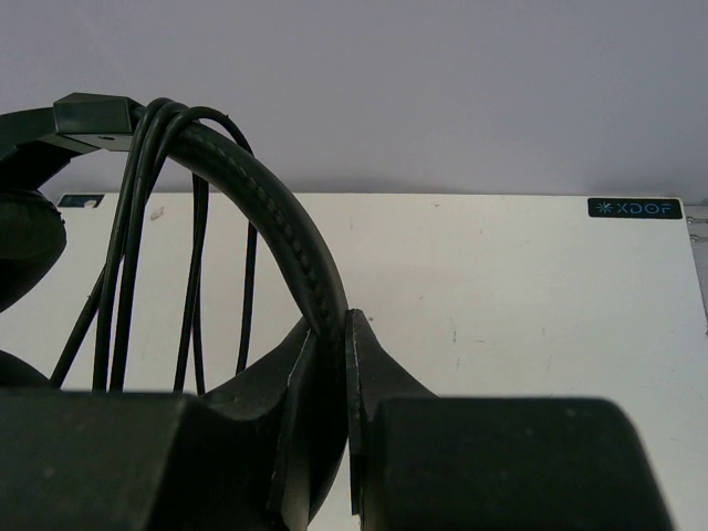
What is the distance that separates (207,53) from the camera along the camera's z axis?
0.55 meters

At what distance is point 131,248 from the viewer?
0.383ft

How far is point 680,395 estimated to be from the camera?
1.493 ft

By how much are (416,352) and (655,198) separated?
387 millimetres

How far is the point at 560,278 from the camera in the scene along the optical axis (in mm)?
554

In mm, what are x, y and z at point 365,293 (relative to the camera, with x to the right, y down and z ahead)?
(16, 30, 610)

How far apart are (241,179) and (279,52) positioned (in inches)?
18.85

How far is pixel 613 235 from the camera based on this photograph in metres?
0.57

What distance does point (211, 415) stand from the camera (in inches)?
1.59

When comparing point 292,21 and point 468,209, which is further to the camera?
point 468,209

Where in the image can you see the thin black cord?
[133,243]

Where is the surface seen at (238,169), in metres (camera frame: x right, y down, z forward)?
(-0.032, -0.028, 0.118)

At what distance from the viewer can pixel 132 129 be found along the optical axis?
4.87 inches

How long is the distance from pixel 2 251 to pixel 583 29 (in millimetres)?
506

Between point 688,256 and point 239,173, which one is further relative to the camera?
point 688,256

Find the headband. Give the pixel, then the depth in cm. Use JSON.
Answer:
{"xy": [271, 221], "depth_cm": 11.7}

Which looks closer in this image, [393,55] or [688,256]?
[393,55]

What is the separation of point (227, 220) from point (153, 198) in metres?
0.19

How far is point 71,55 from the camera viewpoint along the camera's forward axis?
1.937 ft
